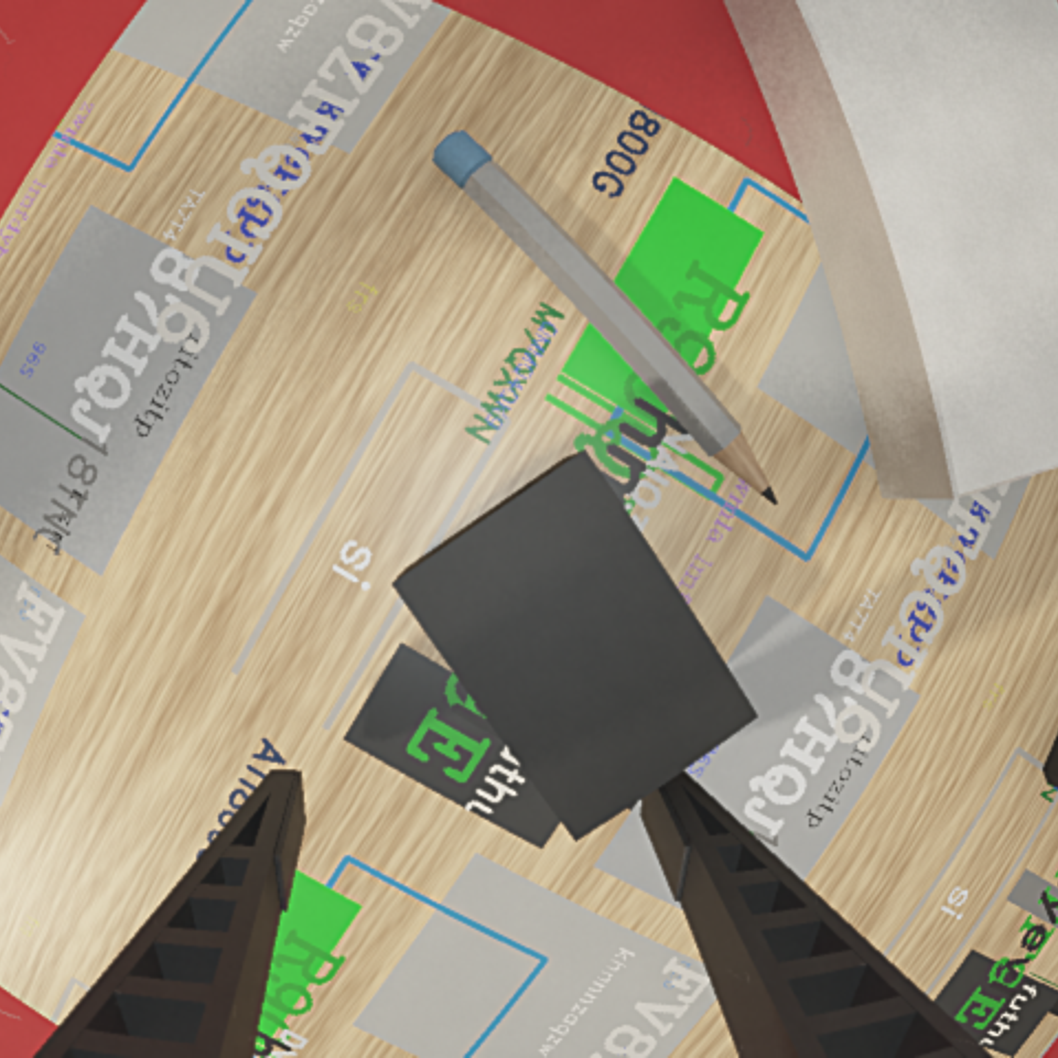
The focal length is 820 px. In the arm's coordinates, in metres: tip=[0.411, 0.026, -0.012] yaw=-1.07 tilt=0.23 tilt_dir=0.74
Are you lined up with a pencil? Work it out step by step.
Pencil: pixel (600, 305)
Where the gripper would land: (475, 767)
Offset right in the picture ≈ 0.026 m
Offset up in the picture ≈ 0.097 m
Picture right, in the arm's axes = (cos(yaw), sin(yaw)) = (cos(-1.07), sin(-1.07)) = (0.480, -0.877)
Picture up, in the arm's axes = (-sin(yaw), cos(yaw)) = (0.877, 0.480)
Move = offset right × picture right + offset up × picture up = 0.026 × (0.480, -0.877) + 0.097 × (0.877, 0.480) = (0.098, 0.024) m
Target = tip + move = (0.411, 0.026) + (0.098, 0.024) = (0.509, 0.050) m
Length of the move = √(0.098² + 0.024²) = 0.101 m
Lined up (within 0.02 m)? 0.101 ≥ 0.02, so no
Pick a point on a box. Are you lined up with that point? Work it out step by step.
Box: pixel (970, 234)
Where the gripper would land: (475, 767)
Offset right in the picture ≈ 0.099 m
Offset up in the picture ≈ 0.111 m
Picture right, in the arm's axes = (cos(yaw), sin(yaw)) = (cos(-1.07), sin(-1.07)) = (0.480, -0.877)
Picture up, in the arm's axes = (-sin(yaw), cos(yaw)) = (0.877, 0.480)
Move = offset right × picture right + offset up × picture up = 0.099 × (0.480, -0.877) + 0.111 × (0.877, 0.480) = (0.145, -0.034) m
Target = tip + move = (0.411, 0.026) + (0.145, -0.034) = (0.556, -0.008) m
Length of the move = √(0.145² + (-0.034)²) = 0.149 m
Lined up (within 0.02 m)? 0.149 ≥ 0.02, so no
